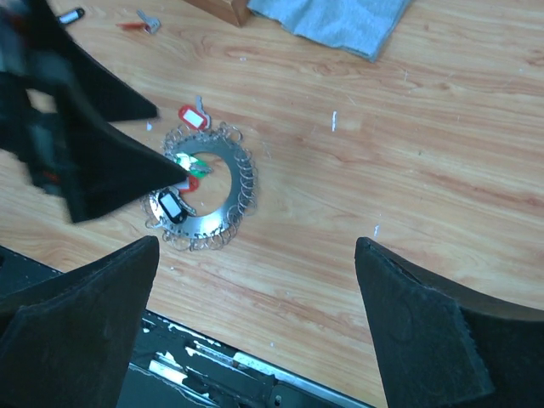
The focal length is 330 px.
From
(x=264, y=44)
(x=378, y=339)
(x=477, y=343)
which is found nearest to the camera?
(x=477, y=343)

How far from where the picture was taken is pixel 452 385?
2.85 inches

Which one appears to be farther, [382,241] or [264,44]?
[264,44]

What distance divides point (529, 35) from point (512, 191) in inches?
7.49

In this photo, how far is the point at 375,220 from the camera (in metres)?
0.378

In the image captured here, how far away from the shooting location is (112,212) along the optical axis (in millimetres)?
222

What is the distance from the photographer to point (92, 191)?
0.203 meters

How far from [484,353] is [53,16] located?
0.951ft

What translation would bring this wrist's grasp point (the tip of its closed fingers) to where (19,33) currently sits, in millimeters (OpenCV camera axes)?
(-133, -113, 34)

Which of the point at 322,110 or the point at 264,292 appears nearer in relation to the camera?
the point at 264,292

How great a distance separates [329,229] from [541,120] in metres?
0.264

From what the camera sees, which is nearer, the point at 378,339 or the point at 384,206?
the point at 378,339

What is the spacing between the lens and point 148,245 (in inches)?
5.44

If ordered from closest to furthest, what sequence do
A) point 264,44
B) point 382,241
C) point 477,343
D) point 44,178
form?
point 477,343, point 44,178, point 382,241, point 264,44

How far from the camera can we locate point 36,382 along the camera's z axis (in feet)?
0.238

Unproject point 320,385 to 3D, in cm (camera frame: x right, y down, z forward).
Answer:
(5.6, 19.9, 35.6)

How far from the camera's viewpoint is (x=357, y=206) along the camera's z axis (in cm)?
38.5

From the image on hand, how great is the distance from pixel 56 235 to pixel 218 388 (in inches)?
11.82

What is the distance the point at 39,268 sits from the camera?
0.450m

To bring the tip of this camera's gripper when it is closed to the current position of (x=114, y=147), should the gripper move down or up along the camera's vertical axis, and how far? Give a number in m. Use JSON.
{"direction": "up", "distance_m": 0.052}

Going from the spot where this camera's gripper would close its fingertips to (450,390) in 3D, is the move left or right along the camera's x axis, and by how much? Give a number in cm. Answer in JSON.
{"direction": "right", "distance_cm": 4.7}

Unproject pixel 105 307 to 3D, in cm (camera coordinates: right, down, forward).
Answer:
(-5.1, 3.3, 10.2)

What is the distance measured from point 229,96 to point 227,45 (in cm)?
7.9

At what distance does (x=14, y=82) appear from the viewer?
16.6cm

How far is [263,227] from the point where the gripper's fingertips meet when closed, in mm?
253

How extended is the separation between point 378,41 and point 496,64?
0.140 meters

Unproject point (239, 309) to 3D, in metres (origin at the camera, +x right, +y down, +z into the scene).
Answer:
(-0.035, 0.127, 0.388)
